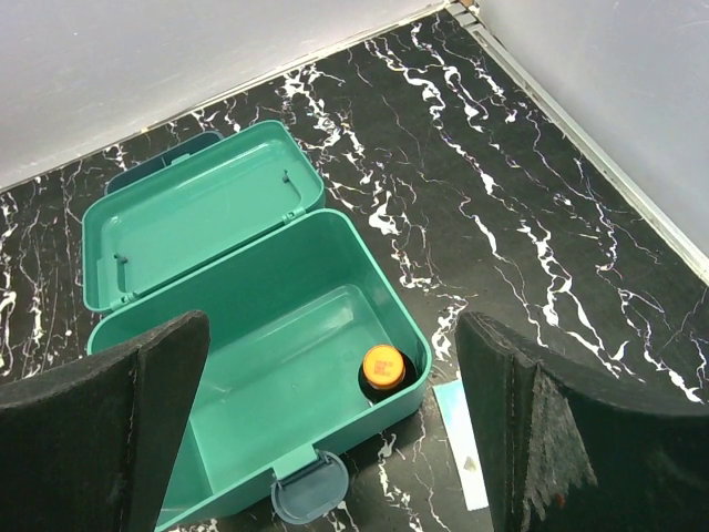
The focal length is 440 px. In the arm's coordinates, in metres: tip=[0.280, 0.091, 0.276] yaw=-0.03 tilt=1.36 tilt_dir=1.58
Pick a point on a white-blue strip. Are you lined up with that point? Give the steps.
White-blue strip: at (460, 444)
Spot straight below the gripper: (385, 409)
Error right in the image ≈ 0.055 m
Error up in the image ≈ -0.018 m
Image right, in the arm's axes = (cos(yaw), sin(yaw)) = (cos(-0.03), sin(-0.03)) = (1.000, -0.030)
Image up, in the arm's axes = (-sin(yaw), cos(yaw)) = (0.030, 1.000)
Move = error right * image right + error up * image up = 0.055 * (1.000, -0.030) + (-0.018) * (0.030, 1.000) = (0.054, -0.020) m
Goal = tip + move = (0.280, 0.091) + (0.054, -0.020) = (0.334, 0.071) m
Distance to move = sqrt(0.054^2 + (-0.020)^2) = 0.058 m
Lined up (within 0.02 m)? 0.058 >= 0.02, so no
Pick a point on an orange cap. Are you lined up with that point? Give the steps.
Orange cap: at (384, 367)
Spot straight below the gripper: (385, 409)
Error right in the image ≈ 0.003 m
Error up in the image ≈ 0.025 m
Image right, in the arm's axes = (cos(yaw), sin(yaw)) = (cos(-0.03), sin(-0.03)) = (1.000, -0.030)
Image up, in the arm's axes = (-sin(yaw), cos(yaw)) = (0.030, 1.000)
Move = error right * image right + error up * image up = 0.003 * (1.000, -0.030) + 0.025 * (0.030, 1.000) = (0.004, 0.025) m
Goal = tip + move = (0.280, 0.091) + (0.004, 0.025) = (0.284, 0.116) m
Distance to move = sqrt(0.004^2 + 0.025^2) = 0.025 m
Lined up (within 0.02 m)? 0.025 >= 0.02, so no
